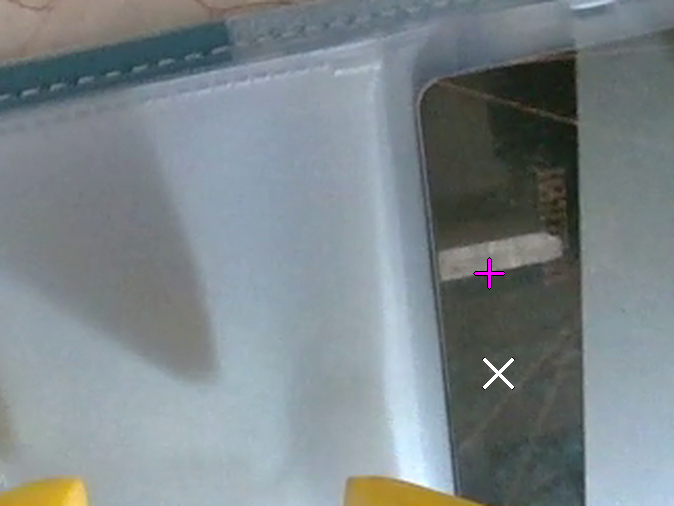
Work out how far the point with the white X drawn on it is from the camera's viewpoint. 0.116 meters
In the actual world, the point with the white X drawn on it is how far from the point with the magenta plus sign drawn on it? 0.015 meters
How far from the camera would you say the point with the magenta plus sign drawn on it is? 0.111 meters
